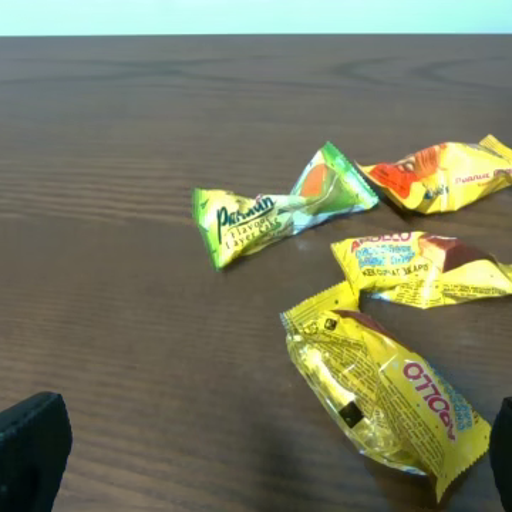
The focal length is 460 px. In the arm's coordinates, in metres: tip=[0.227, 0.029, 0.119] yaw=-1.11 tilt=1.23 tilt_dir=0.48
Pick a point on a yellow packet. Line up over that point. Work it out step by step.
Yellow packet: at (410, 421)
Going straight down, the gripper lands: below the image
Error right in the image ≈ 0.053 m
Error up in the image ≈ 0.046 m
Image right, in the arm's axes = (cos(yaw), sin(yaw)) = (cos(-1.11), sin(-1.11)) = (0.445, -0.896)
Image up, in the arm's axes = (-sin(yaw), cos(yaw)) = (0.896, 0.445)
Move = error right · image right + error up · image up = 0.053 · (0.445, -0.896) + 0.046 · (0.896, 0.445) = (0.065, -0.027) m
New position = tip + move = (0.227, 0.029) + (0.065, -0.027) = (0.292, 0.002) m
Length of the move = √(0.065² + (-0.027)²) = 0.070 m
Lined up before moving (within 0.02 m)? 0.070 ≥ 0.02, so no
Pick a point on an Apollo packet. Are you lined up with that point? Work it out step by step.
Apollo packet: at (448, 175)
Going straight down, the gripper lands: below the image
Error right in the image ≈ 0.110 m
Error up in the image ≈ 0.215 m
Image right, in the arm's axes = (cos(yaw), sin(yaw)) = (cos(-1.11), sin(-1.11)) = (0.445, -0.896)
Image up, in the arm's axes = (-sin(yaw), cos(yaw)) = (0.896, 0.445)
Move = error right · image right + error up · image up = 0.110 · (0.445, -0.896) + 0.215 · (0.896, 0.445) = (0.242, -0.003) m
New position = tip + move = (0.227, 0.029) + (0.242, -0.003) = (0.469, 0.026) m
Length of the move = √(0.242² + (-0.003)²) = 0.242 m
Lined up (within 0.02 m)? 0.242 ≥ 0.02, so no
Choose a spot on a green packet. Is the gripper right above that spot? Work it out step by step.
Green packet: at (242, 222)
Going straight down, the gripper lands: below the image
Error right in the image ≈ -0.027 m
Error up in the image ≈ 0.177 m
Image right, in the arm's axes = (cos(yaw), sin(yaw)) = (cos(-1.11), sin(-1.11)) = (0.445, -0.896)
Image up, in the arm's axes = (-sin(yaw), cos(yaw)) = (0.896, 0.445)
Move = error right · image right + error up · image up = -0.027 · (0.445, -0.896) + 0.177 · (0.896, 0.445) = (0.147, 0.103) m
New position = tip + move = (0.227, 0.029) + (0.147, 0.103) = (0.374, 0.132) m
Length of the move = √(0.147² + 0.103²) = 0.179 m
Lined up (within 0.02 m)? 0.179 ≥ 0.02, so no
